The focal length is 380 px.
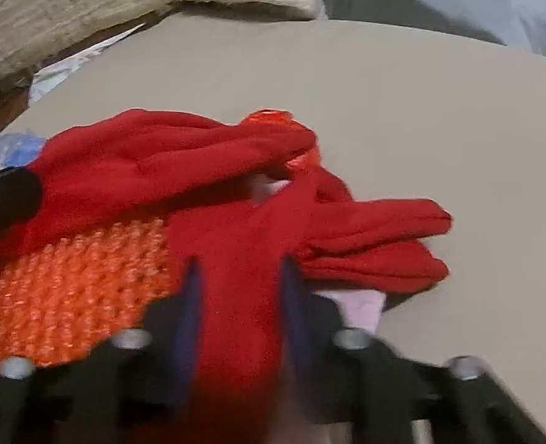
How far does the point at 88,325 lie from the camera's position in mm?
111

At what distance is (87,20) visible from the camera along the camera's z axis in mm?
364

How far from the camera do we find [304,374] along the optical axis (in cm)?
8.4

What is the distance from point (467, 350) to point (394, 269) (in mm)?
55

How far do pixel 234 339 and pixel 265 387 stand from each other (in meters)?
0.017

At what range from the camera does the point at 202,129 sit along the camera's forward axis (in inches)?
5.83

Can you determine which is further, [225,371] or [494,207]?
[494,207]

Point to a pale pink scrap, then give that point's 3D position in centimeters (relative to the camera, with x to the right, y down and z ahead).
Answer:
(355, 306), at (3.1, 3.3, 14.0)

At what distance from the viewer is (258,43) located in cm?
33.8

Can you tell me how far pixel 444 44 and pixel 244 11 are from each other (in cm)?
23.2

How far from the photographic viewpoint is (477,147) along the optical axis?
0.705ft

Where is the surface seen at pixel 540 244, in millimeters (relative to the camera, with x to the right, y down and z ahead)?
(144, 17, 168)

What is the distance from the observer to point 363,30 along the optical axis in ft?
1.067

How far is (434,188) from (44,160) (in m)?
0.197

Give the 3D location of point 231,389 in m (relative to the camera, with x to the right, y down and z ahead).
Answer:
(-0.011, 0.047, 0.099)

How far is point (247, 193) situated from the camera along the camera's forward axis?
0.143 meters

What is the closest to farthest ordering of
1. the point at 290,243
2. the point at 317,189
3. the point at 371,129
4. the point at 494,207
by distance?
the point at 290,243, the point at 317,189, the point at 494,207, the point at 371,129

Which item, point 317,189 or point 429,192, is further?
point 429,192
